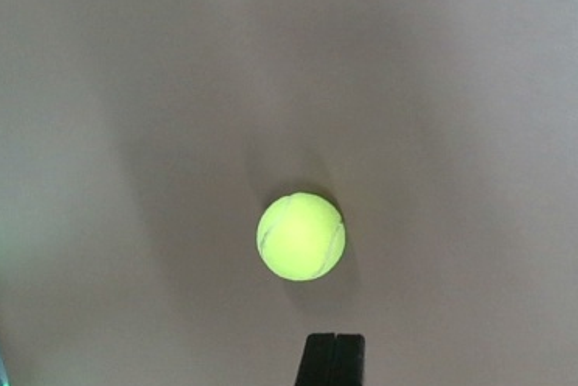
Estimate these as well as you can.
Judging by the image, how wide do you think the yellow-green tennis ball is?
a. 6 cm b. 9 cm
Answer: a
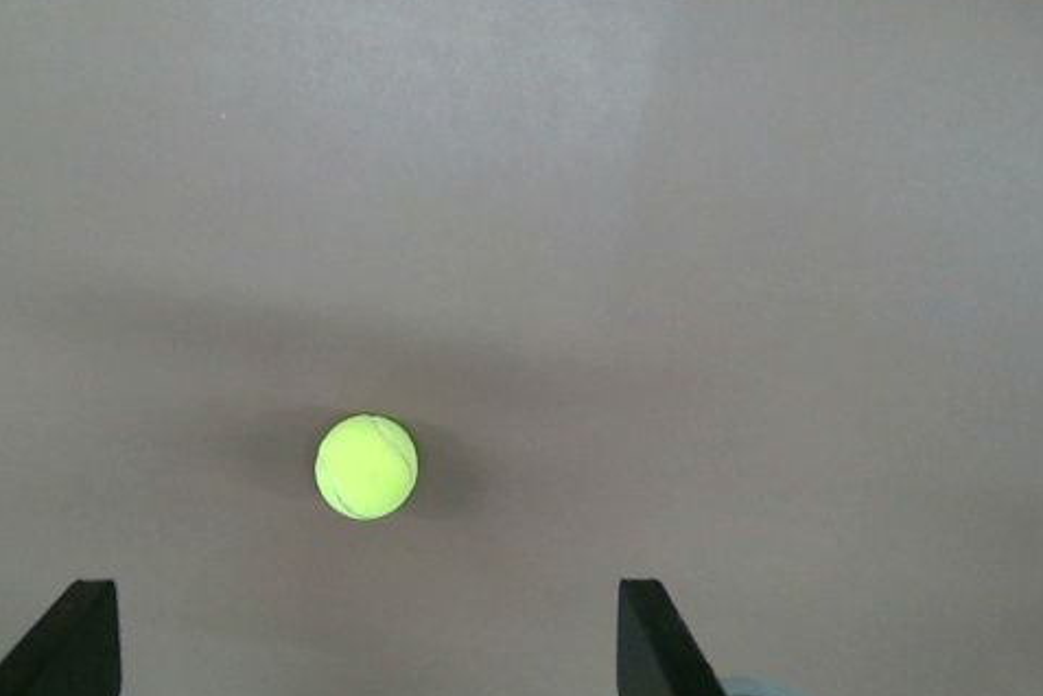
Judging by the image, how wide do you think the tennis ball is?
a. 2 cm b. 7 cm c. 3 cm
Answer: b
